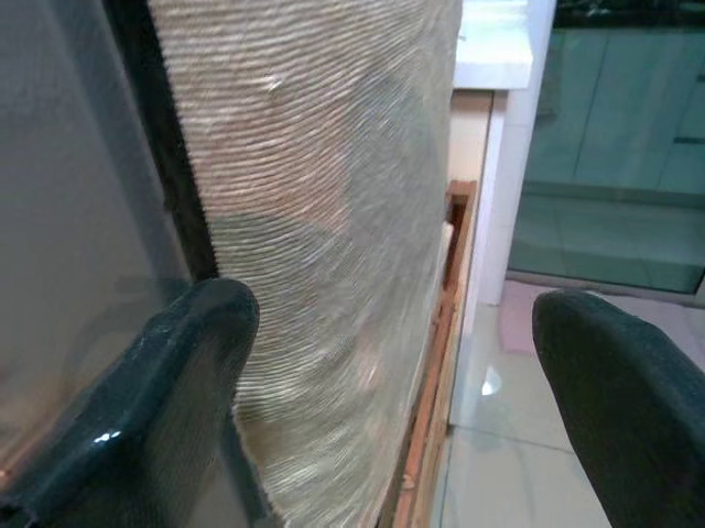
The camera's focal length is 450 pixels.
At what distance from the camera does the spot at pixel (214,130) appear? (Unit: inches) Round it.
4 in
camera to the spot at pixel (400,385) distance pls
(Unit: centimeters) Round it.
24 cm
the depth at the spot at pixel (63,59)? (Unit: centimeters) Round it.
9 cm
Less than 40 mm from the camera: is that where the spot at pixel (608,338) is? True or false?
false
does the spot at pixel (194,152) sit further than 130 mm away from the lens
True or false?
false
